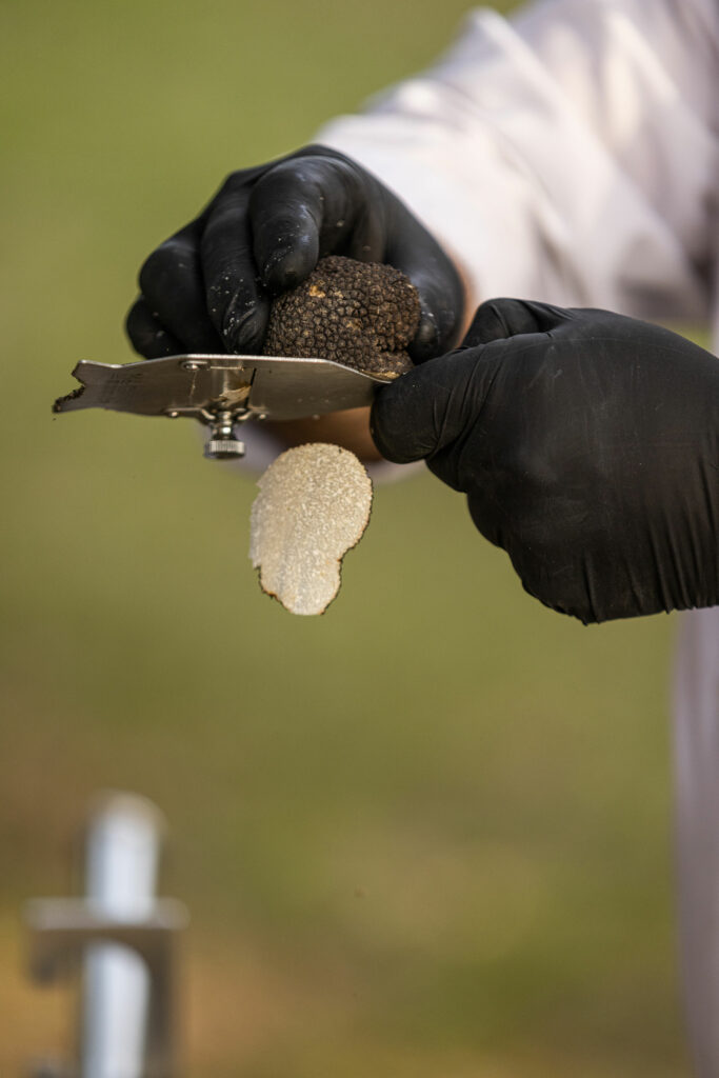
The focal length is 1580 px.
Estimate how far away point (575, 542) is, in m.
0.524
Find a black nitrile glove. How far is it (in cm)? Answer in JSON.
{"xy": [285, 253], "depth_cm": 53.2}
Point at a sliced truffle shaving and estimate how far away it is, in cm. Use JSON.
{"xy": [308, 524], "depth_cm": 56.2}
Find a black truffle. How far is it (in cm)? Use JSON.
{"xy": [347, 317], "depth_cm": 54.1}
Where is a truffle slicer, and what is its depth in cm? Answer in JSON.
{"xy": [221, 391], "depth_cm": 51.5}
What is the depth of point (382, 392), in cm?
53.8
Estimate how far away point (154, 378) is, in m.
0.503
